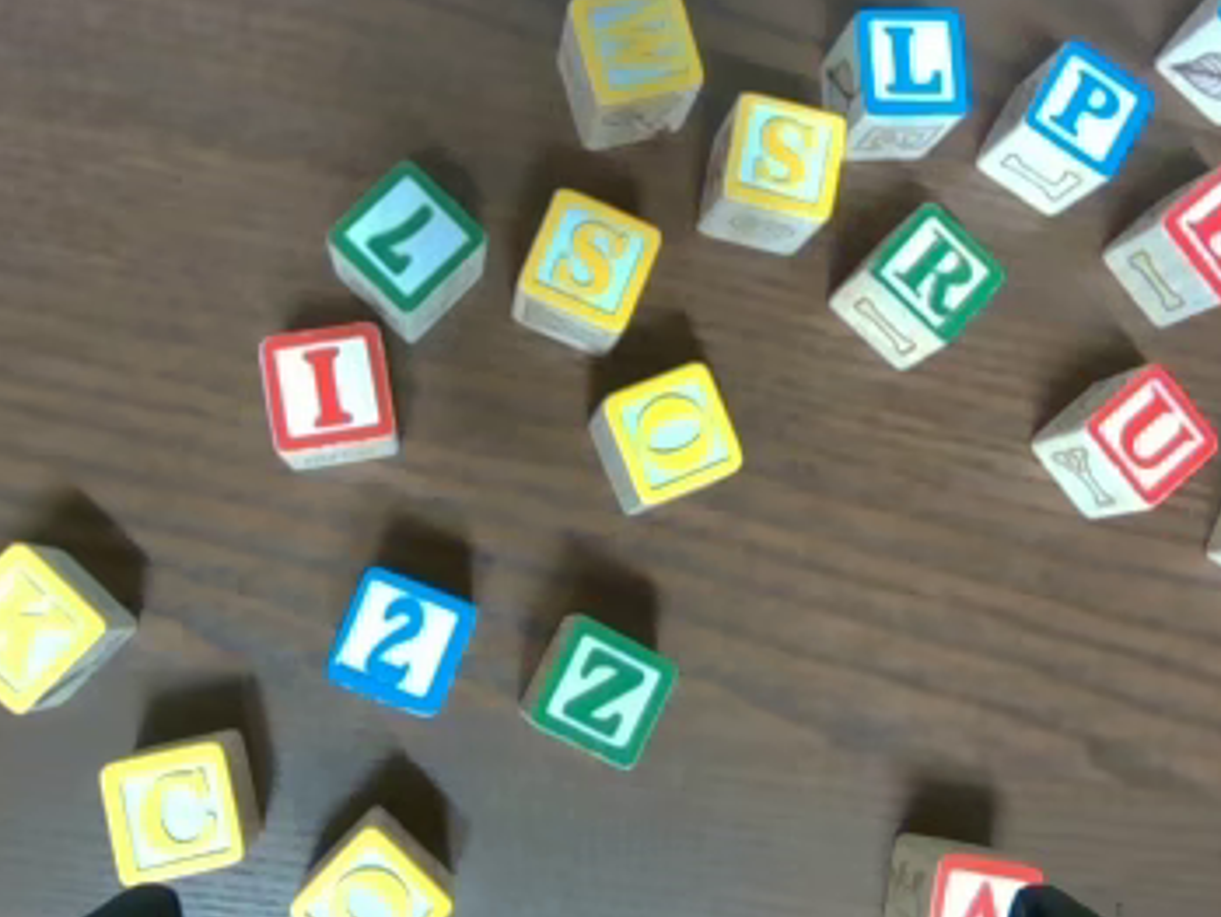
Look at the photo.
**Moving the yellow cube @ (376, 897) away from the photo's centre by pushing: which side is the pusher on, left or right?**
right

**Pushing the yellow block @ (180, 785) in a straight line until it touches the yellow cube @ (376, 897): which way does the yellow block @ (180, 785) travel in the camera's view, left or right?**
right

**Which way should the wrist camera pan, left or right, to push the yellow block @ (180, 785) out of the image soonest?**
right

